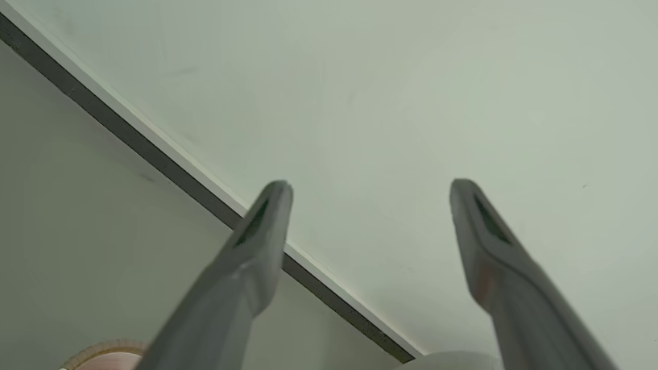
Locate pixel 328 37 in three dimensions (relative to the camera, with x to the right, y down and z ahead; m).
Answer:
(0.000, -0.226, 0.589)

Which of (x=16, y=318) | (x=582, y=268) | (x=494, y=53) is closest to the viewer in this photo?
(x=16, y=318)

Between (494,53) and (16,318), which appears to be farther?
(494,53)

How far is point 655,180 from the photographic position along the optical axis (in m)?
0.669

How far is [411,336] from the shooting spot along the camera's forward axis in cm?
97.9

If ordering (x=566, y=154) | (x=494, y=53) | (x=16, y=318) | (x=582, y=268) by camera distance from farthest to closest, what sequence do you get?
1. (x=582, y=268)
2. (x=566, y=154)
3. (x=494, y=53)
4. (x=16, y=318)

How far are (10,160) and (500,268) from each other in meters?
0.686

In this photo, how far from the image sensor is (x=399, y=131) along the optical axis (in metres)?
0.667

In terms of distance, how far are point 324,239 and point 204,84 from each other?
38.2 centimetres

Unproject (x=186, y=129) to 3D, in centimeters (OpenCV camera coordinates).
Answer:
(-24.8, -9.8, 70.5)

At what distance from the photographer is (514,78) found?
0.595m

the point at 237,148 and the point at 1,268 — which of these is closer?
the point at 1,268

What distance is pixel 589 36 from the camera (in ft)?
1.791

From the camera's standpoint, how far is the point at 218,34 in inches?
23.76

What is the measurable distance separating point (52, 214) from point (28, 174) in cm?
6.6

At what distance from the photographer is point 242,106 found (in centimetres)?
66.8

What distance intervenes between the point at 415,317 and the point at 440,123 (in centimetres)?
50.7

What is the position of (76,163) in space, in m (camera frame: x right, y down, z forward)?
(-0.396, -0.035, 0.641)

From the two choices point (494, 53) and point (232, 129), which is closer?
point (494, 53)

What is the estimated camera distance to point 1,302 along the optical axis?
18.88 inches

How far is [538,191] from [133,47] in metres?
0.745

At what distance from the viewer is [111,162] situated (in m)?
0.691

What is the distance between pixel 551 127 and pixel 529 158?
0.066 m
